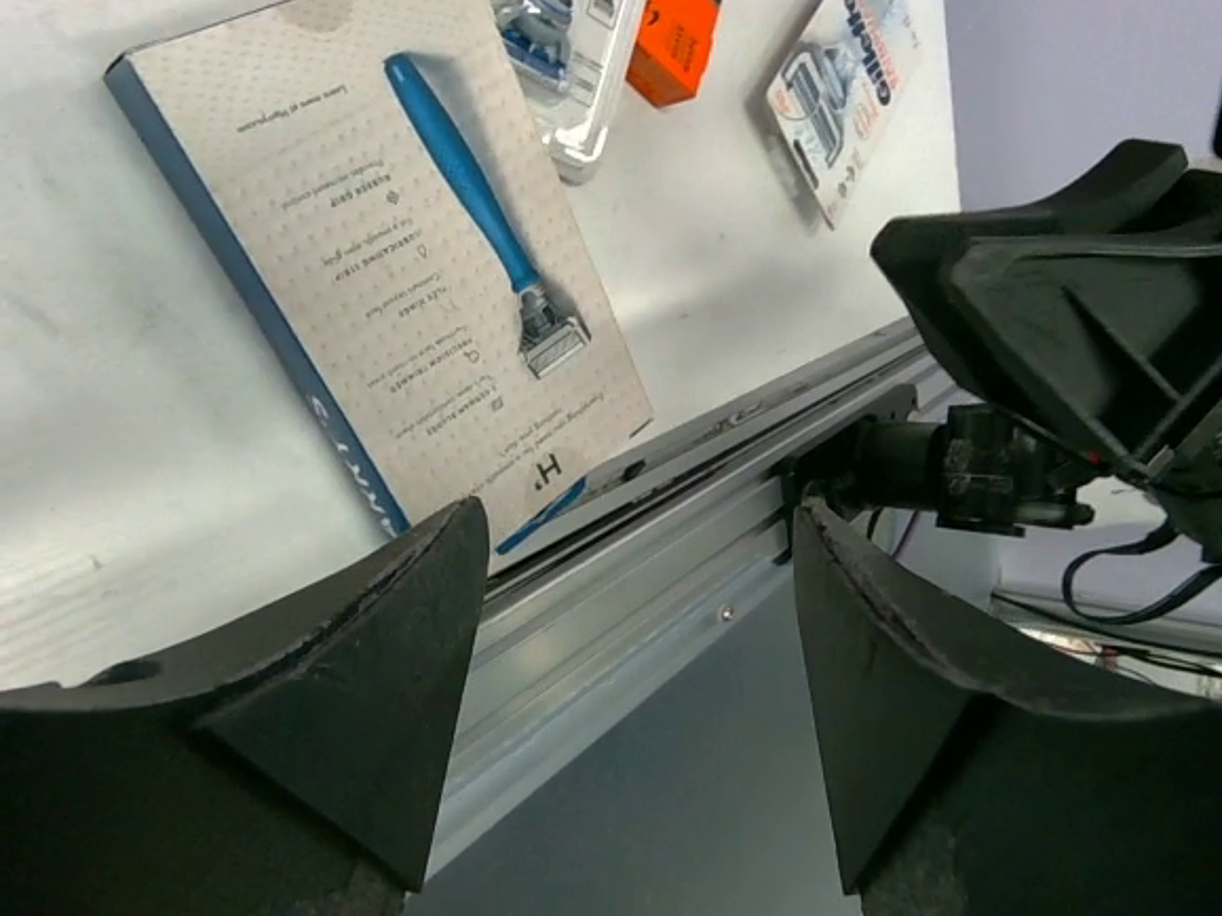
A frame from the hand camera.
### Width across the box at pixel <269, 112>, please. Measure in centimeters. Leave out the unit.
11.4

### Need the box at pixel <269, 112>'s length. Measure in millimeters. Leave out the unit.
186

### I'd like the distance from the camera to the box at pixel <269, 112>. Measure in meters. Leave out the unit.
0.240

